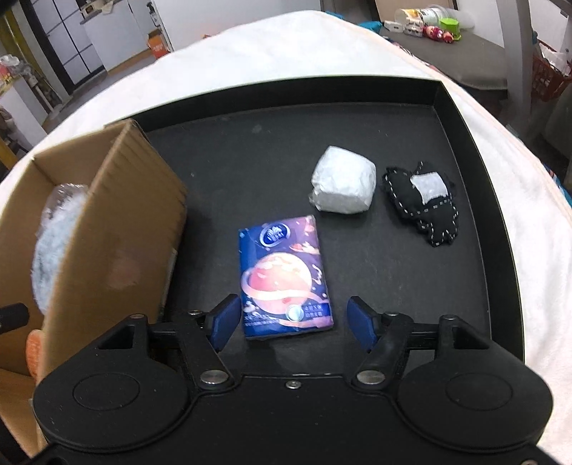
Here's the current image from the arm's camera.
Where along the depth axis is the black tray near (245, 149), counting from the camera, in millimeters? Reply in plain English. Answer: From where the picture was taken, the black tray near (245, 149) is about 227 millimeters away.
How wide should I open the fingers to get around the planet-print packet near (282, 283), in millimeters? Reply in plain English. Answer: The width across the planet-print packet near (282, 283) works out to 48 millimeters.
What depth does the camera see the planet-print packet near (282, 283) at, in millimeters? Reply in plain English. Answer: The planet-print packet near (282, 283) sits 146 millimeters from the camera.
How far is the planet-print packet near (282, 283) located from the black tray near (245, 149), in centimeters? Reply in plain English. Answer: As the crow flies, the planet-print packet near (282, 283) to the black tray near (245, 149) is 13.7 centimeters.
